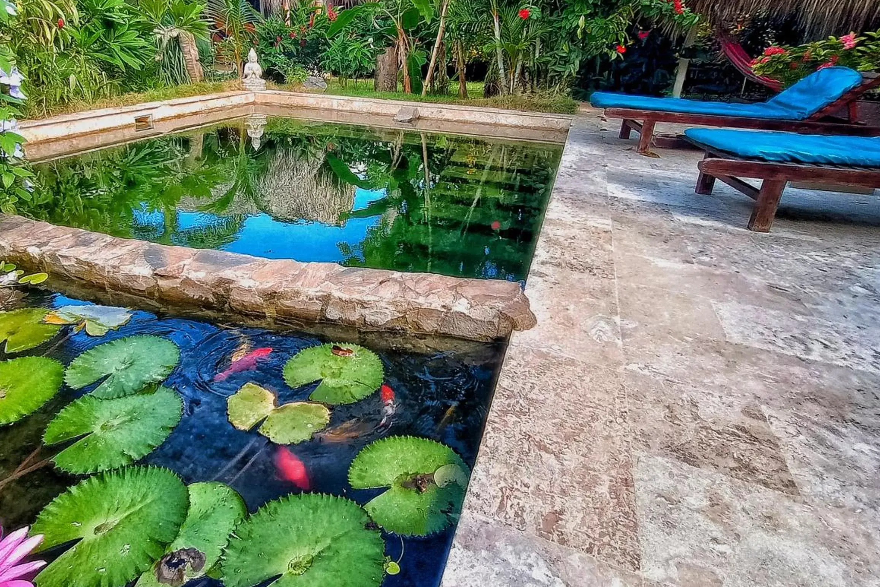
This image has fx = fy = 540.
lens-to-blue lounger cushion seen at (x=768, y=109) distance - 3.5 meters.
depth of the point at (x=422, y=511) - 1.4 meters.
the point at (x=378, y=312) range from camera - 1.9 meters.
